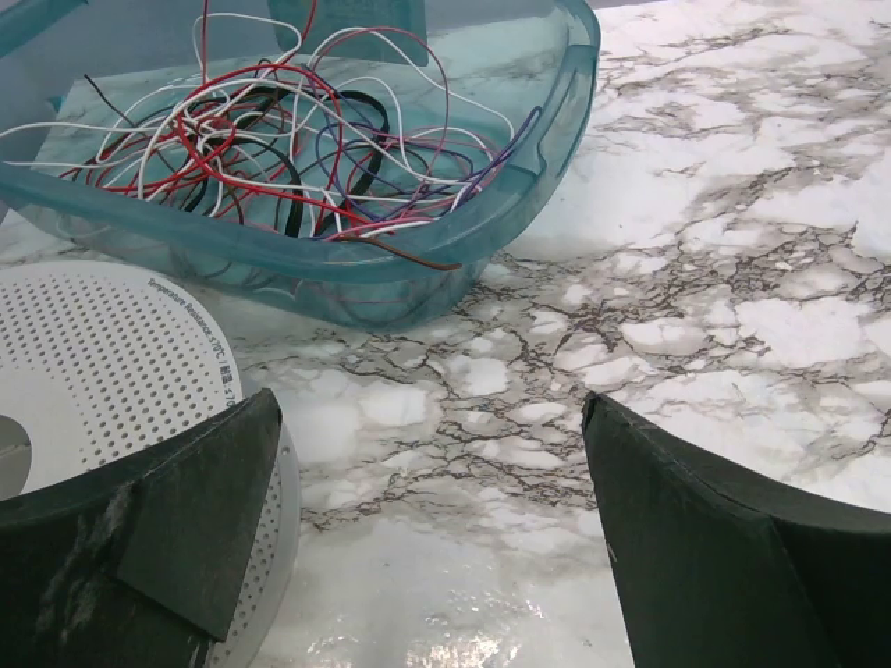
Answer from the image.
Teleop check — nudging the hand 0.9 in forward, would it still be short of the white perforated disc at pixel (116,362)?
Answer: yes
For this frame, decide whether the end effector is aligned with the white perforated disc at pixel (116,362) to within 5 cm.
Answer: no
